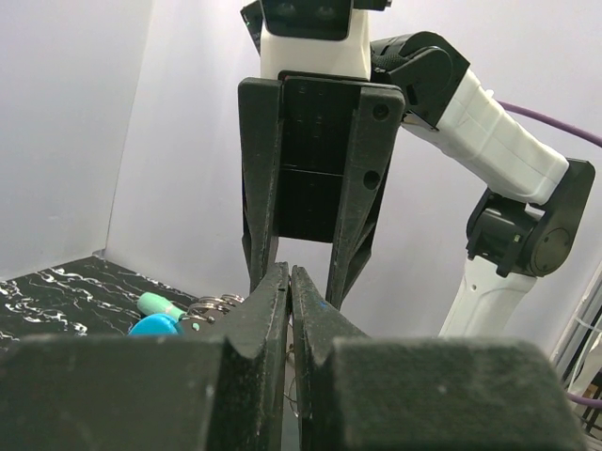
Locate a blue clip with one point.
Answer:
(155, 326)

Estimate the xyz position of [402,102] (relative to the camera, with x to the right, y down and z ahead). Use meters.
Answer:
(0.051, -0.060, 0.175)

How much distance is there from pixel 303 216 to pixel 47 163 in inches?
27.51

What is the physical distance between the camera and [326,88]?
0.184 meters

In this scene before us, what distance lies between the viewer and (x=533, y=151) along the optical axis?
36.8 cm

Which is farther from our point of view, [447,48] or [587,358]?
[587,358]

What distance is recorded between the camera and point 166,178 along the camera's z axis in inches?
34.03

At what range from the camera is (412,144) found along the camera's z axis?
28.18 inches

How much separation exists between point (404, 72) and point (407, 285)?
57.3cm

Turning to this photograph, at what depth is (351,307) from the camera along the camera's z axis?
80.3 cm

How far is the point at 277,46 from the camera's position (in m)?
0.186

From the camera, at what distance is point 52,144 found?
0.710 metres

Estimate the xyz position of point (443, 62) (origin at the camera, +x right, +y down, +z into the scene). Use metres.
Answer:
(0.109, -0.121, 0.266)

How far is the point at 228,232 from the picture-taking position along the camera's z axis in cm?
84.4

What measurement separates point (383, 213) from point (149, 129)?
568mm

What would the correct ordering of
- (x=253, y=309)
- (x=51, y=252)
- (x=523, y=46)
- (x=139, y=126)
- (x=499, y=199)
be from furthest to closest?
(x=139, y=126) > (x=51, y=252) > (x=523, y=46) > (x=499, y=199) > (x=253, y=309)

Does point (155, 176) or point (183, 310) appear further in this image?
point (155, 176)

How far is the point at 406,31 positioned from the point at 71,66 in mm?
637
